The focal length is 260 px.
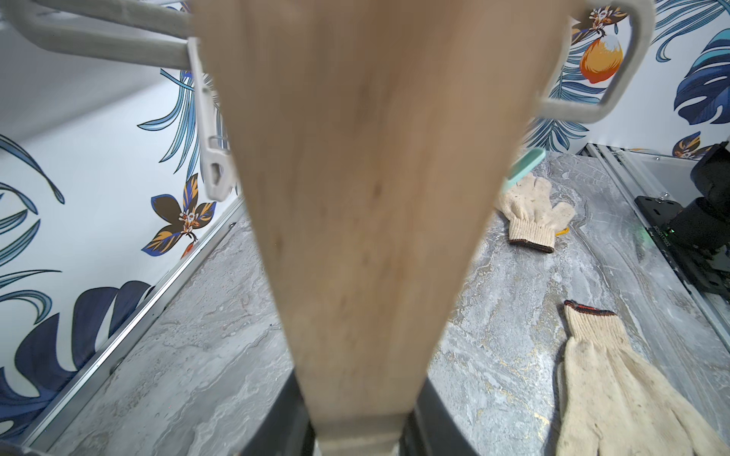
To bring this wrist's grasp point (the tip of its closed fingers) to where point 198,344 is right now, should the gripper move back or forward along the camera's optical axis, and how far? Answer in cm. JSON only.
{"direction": "forward", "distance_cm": 21.3}

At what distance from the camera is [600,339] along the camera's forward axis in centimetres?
31.5

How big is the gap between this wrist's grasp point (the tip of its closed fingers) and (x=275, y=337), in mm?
260

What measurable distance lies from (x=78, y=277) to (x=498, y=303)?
1.680 feet

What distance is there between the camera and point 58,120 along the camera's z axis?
241 mm

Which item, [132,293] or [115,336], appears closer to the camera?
[115,336]

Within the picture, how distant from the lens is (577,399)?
0.881 feet

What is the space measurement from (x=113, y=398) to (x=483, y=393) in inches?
15.61

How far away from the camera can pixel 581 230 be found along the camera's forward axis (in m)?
0.451

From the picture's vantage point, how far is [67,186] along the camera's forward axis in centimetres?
26.0

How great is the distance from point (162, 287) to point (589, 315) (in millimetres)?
585

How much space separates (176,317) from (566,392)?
1.539 feet

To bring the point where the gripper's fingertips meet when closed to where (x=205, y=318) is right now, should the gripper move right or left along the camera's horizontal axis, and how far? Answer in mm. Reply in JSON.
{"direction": "left", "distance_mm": 200}

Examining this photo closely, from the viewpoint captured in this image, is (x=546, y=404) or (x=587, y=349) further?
(x=587, y=349)

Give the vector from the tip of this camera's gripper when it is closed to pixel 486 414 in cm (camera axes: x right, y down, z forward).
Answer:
(13.4, 14.5, 17.3)

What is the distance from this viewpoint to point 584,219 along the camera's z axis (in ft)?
1.540

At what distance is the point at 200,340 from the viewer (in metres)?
0.312

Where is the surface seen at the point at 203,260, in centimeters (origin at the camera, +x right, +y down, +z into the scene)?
(-24.0, 6.5, 39.1)

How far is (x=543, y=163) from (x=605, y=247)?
243 mm

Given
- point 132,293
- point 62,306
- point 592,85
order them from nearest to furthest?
point 62,306 → point 132,293 → point 592,85

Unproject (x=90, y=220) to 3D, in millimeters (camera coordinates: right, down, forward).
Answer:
(-300, 6, 283)

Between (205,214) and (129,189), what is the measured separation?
0.433ft

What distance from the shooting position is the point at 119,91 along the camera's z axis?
28.7 centimetres

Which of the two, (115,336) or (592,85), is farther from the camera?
(592,85)

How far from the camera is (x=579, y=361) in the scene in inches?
11.54

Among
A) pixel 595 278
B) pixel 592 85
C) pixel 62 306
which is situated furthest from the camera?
pixel 592 85

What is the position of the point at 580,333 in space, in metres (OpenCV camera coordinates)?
(0.276, 0.139, 0.319)
